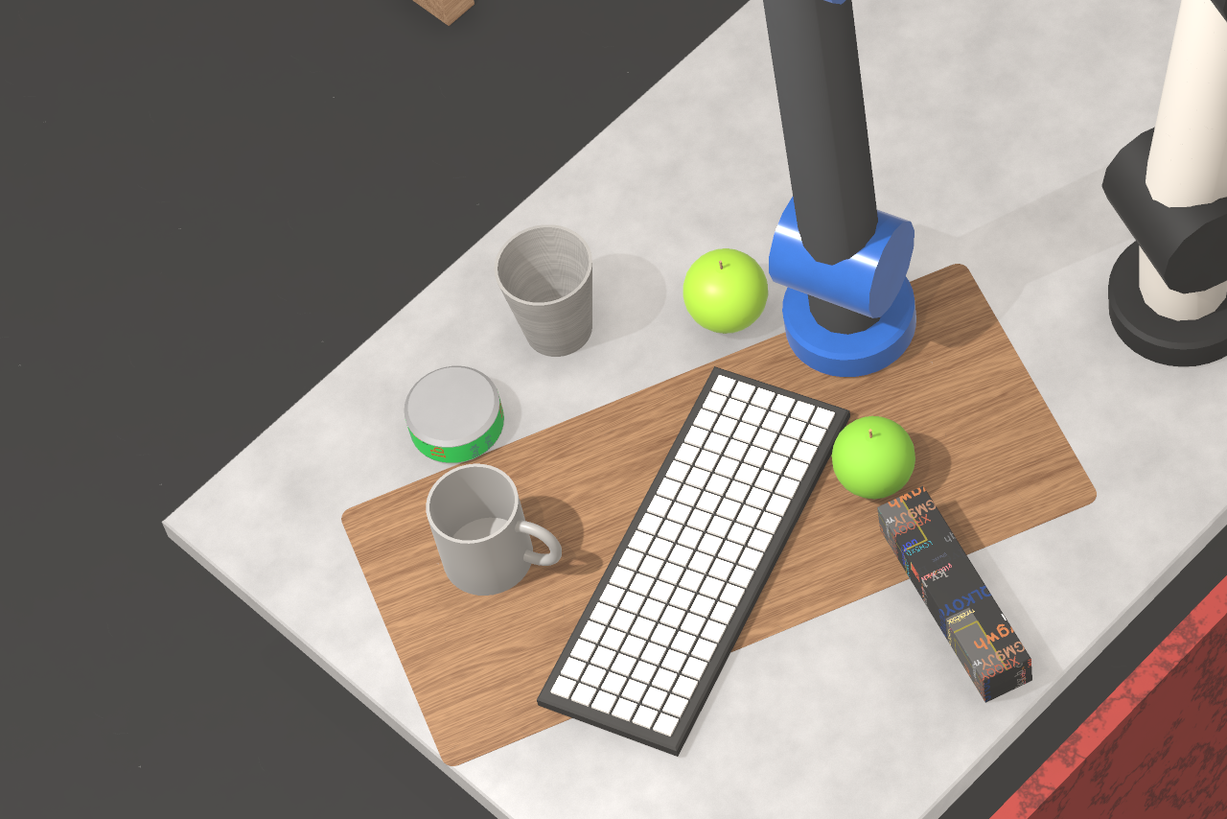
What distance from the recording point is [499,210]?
4.235m

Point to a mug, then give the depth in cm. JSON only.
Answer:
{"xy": [484, 530], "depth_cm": 307.6}

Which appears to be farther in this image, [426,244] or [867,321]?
[426,244]

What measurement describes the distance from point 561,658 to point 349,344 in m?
1.233

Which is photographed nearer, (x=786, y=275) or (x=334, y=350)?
(x=786, y=275)

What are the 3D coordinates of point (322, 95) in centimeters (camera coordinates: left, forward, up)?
(35.8, 436.6, 38.6)

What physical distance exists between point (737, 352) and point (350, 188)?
1229 millimetres

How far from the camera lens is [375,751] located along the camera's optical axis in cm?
385.4

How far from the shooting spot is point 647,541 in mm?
3034

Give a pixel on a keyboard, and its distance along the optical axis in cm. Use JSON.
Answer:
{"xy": [694, 561], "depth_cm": 301.7}

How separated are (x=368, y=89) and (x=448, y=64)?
10.2 centimetres

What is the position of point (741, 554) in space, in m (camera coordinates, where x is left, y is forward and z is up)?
(-0.109, 3.018, -0.123)

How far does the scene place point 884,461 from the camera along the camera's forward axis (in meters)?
2.999

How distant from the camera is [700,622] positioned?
2984 mm

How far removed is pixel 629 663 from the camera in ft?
9.748

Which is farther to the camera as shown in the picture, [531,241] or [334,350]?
[334,350]

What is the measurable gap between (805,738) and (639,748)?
138mm

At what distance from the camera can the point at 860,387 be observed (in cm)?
311.2

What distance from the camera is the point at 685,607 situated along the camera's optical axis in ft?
9.821
